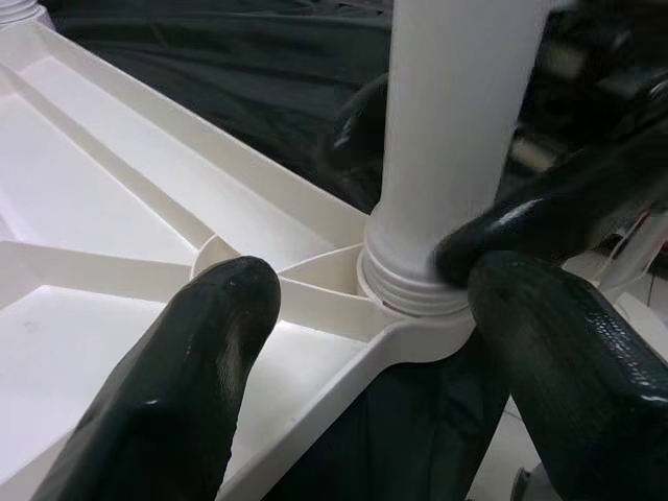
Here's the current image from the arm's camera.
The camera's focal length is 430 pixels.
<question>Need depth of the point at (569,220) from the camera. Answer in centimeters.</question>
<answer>11.0 cm.</answer>
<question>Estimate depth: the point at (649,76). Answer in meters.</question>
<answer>0.107 m.</answer>
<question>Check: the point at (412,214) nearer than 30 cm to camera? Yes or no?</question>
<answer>Yes.</answer>
